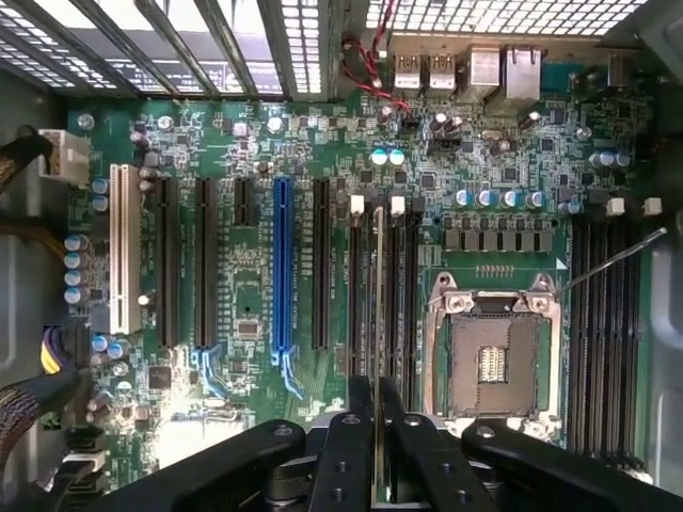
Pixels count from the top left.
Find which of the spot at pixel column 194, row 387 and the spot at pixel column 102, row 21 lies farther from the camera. the spot at pixel column 194, row 387
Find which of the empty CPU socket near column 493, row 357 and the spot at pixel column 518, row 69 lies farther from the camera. the empty CPU socket near column 493, row 357
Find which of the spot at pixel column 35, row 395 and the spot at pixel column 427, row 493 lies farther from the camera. the spot at pixel column 35, row 395
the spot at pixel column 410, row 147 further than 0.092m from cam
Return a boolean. true
